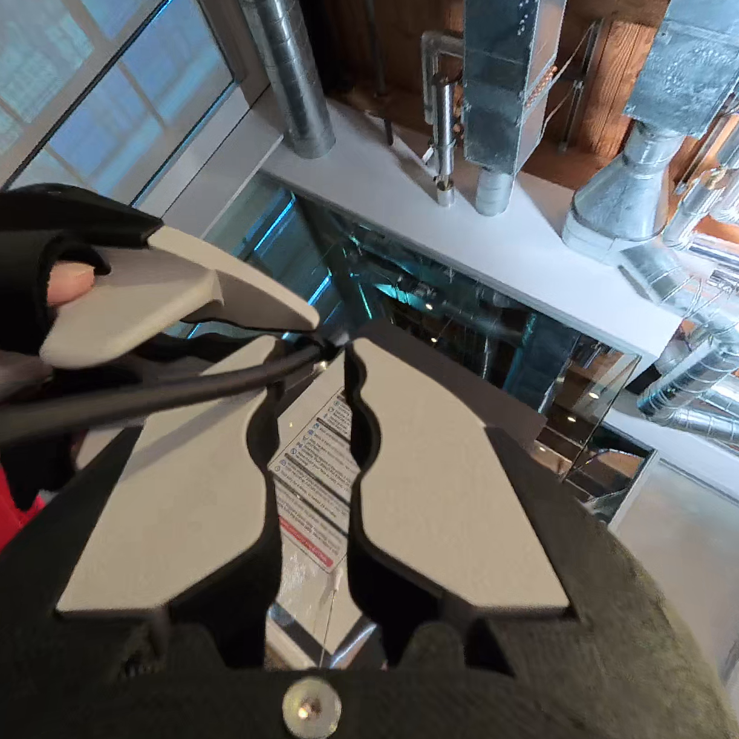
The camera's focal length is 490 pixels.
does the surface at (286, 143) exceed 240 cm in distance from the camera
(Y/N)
Y
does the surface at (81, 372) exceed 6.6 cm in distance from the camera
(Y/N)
Y
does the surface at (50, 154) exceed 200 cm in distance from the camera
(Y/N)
Y
